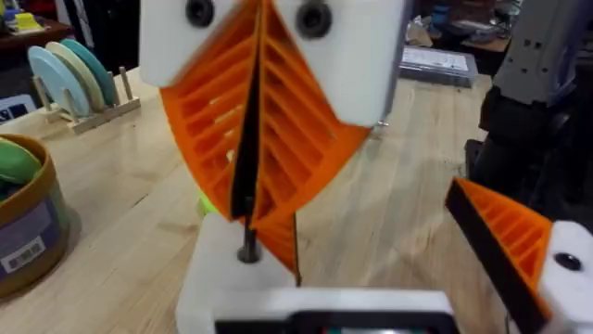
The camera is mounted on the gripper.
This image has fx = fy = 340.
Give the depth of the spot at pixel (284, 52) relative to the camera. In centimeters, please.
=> About 12.1 centimeters.
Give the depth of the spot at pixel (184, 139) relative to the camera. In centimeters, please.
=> About 14.5 centimeters.
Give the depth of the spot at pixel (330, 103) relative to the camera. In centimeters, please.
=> About 11.5 centimeters.
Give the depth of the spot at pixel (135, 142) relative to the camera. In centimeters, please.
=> About 51.2 centimeters.
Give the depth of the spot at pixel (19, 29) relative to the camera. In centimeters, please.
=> About 127.2 centimeters.
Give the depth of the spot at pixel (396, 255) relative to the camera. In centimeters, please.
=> About 36.4 centimeters.
